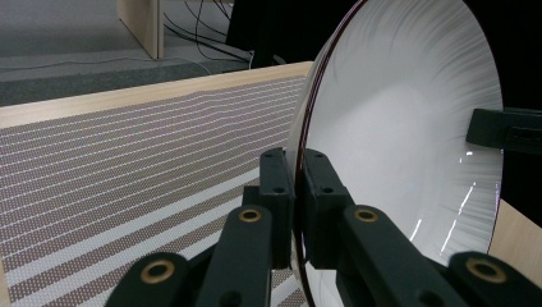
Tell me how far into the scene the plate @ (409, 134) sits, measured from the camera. about 18.1 cm
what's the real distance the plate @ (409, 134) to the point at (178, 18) about 223.1 cm
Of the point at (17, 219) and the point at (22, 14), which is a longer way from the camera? the point at (22, 14)
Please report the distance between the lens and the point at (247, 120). about 37.7 cm
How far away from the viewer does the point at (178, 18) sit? about 202.9 cm
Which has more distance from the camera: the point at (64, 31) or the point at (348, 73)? the point at (64, 31)
